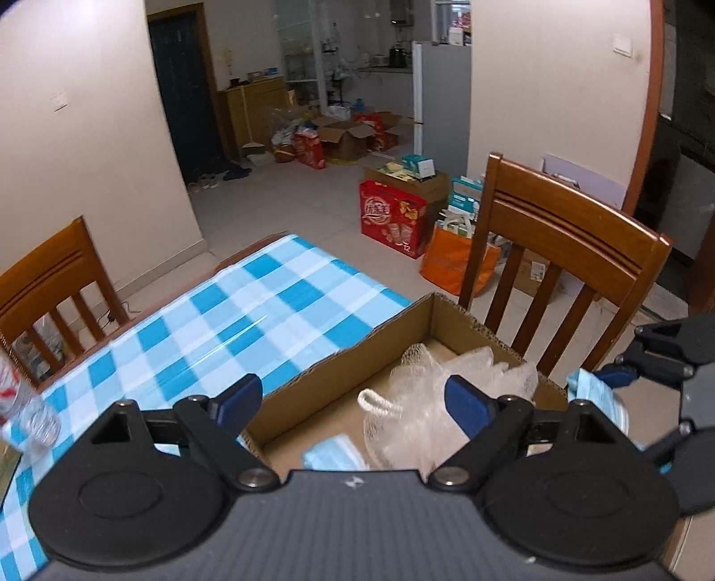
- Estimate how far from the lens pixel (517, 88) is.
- 1198 millimetres
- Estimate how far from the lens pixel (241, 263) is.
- 580 millimetres
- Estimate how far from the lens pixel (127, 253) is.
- 1683 millimetres
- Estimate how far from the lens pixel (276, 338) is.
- 446 millimetres
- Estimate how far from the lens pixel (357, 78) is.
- 3921 millimetres
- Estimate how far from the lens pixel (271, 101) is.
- 3179 millimetres
